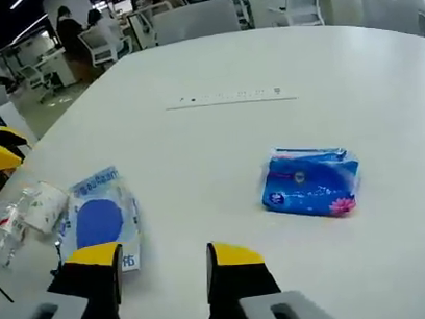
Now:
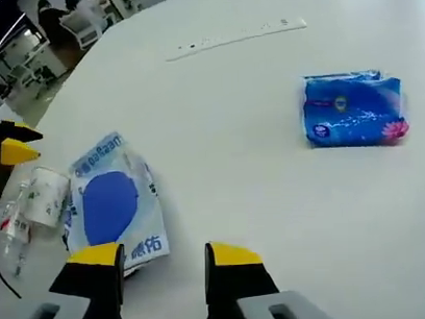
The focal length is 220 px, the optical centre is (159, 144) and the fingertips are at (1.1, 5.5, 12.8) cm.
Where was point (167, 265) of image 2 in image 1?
[137, 281]
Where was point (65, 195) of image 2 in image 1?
[62, 210]
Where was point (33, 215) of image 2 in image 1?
[32, 220]
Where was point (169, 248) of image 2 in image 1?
[140, 266]
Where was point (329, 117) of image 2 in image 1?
[287, 187]
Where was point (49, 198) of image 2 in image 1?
[49, 209]
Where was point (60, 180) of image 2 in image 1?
[61, 197]
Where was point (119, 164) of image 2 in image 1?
[112, 194]
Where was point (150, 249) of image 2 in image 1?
[127, 264]
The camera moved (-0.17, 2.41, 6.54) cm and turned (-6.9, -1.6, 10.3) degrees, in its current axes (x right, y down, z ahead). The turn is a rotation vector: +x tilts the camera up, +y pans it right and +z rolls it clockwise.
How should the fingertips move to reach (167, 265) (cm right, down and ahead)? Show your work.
Same point in image 1: (137, 281)
Lens distortion: too large to triangulate
Estimated depth ≈ 18.5 cm
Right of the camera ≈ 0.7 cm
Down from the camera ≈ 11.4 cm
From the fingertips = (right, down, depth) − fingertips = (0.7, 11.4, 18.5) − (1.1, 5.5, 12.8) = (-0.4, 5.9, 5.7) cm
Would closing now pinch that exact spot? no
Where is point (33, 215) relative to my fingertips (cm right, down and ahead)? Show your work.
Same point in image 1: (32, 220)
Lens distortion: significant, but it mostly cancels in the depth
Without the rotation = (32, 220) rotated by (6.9, 1.6, -10.3) degrees = (57, 210)
Parallax in x = 57 − 33 = 24 px
Pixels from centre = 57 − 159 = -102 px
Depth = (focal length × move right − pixels from centre × move ahead) / parallax = (220 × (-0.17) − (-102) × 6.54) / 24 = (-37.4 − (-667.08)) / 24 = 629.68 / 24 = 26.2 cm
Right of the camera ≈ -17.8 cm
Down from the camera ≈ 10.0 cm
From the fingertips = (right, down, depth) − fingertips = (-17.8, 10.0, 26.2) − (1.1, 5.5, 12.8) = (-18.9, 4.5, 13.4) cm
Would closing now pinch that exact spot? no
